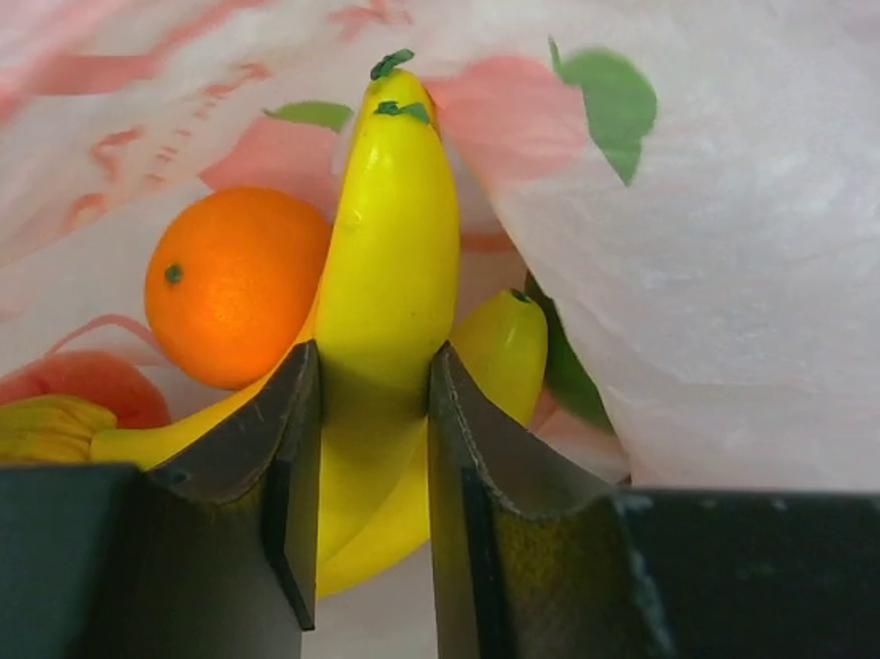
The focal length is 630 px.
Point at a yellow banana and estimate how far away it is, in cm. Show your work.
Location: (388, 288)
Endpoints: (318, 303), (453, 322)
Span in pixels = sqrt((453 - 318)**2 + (322 - 303)**2) = 136 px
Real span ~ 3.0 cm
Distance from the camera = focal length * real span / span in pixels = 630 * 3.0 / 136 = 13.9 cm
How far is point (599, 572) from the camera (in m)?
0.038
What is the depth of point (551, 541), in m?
0.046
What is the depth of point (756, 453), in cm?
20.8
